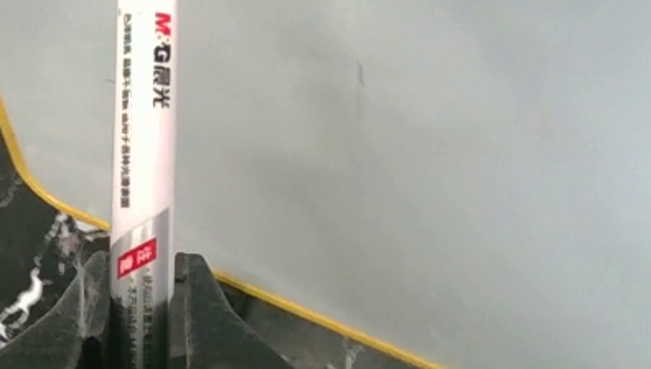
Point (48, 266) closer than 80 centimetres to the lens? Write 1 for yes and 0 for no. 1
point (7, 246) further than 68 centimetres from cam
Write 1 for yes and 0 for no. 0
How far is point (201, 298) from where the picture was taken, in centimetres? 10.9 centimetres
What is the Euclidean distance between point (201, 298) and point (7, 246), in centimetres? 29.8 centimetres
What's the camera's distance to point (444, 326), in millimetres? 281 millimetres
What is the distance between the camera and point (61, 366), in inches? 3.1 inches
